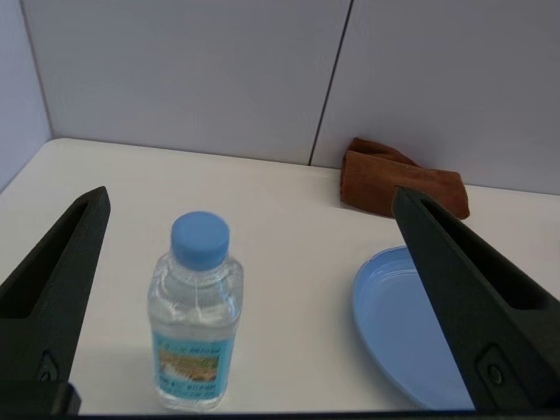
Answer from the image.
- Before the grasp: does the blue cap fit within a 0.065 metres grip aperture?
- yes
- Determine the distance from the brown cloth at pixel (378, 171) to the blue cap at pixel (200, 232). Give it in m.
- about 0.38 metres
